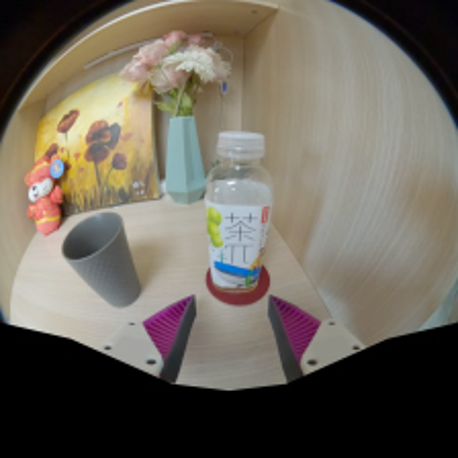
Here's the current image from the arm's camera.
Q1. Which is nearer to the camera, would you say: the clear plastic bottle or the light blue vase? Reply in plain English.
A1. Going with the clear plastic bottle.

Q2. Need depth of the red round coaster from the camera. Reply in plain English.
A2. 0.225 meters from the camera.

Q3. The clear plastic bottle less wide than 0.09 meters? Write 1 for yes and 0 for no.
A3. 1

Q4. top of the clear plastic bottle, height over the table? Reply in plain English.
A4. Its top is 0.186 meters up.

